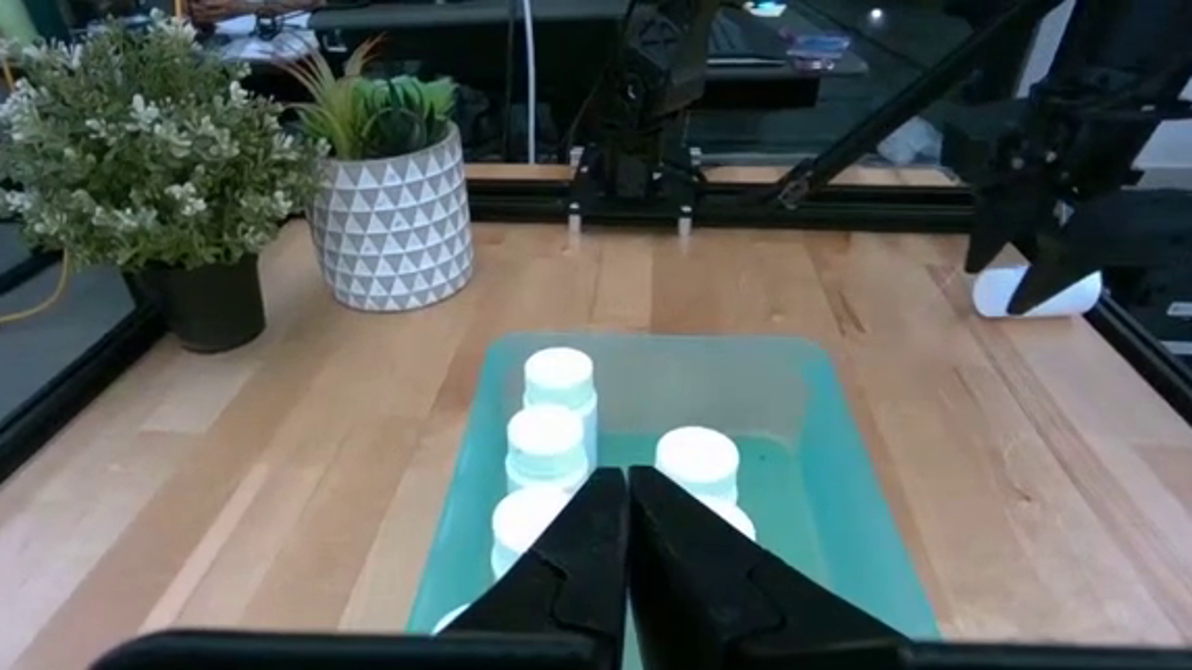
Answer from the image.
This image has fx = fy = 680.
- Which way would a fan aimed from the plant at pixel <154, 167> at the bottle at pixel <548, 458> push the air, right or left as seen by the camera?
[A] left
[B] right
- [B] right
- If your eyes travel up the frame, which of the bottle at pixel <548, 458> or the plant is the final one they meet?
[A] the bottle
[B] the plant
- [B] the plant
- If this photo were printed on thin paper and held up to a light, would the plant look to the right or left of the bottle at pixel <548, 458> when seen from the back?
[A] left
[B] right
- [B] right
